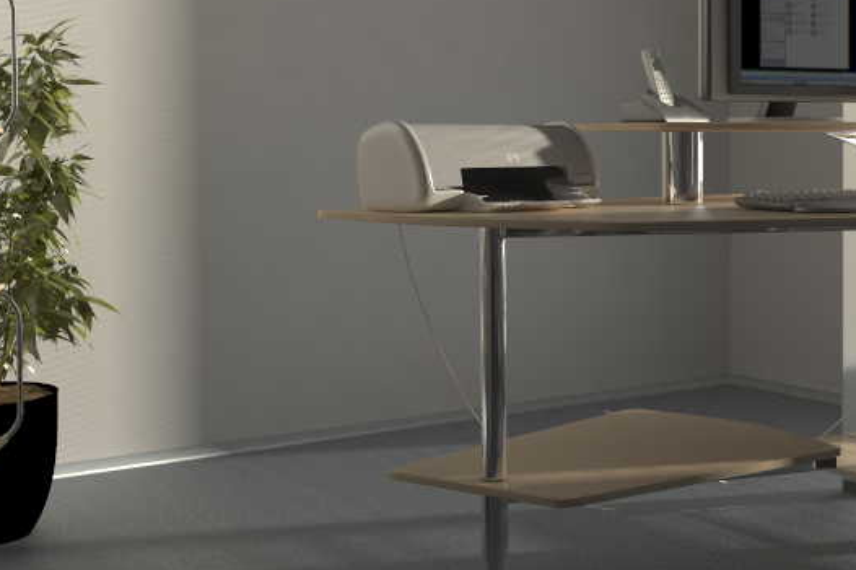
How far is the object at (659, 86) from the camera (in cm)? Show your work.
Opposite edges: (620, 117), (708, 117)
Physical size: about 17.5 cm
Apparent size = 708 - 620 = 88 px
Focal length: about 1440 px
Distance = focal length * physical size / apparent size = 1440 * 17.5 / 88 = 286.4 cm
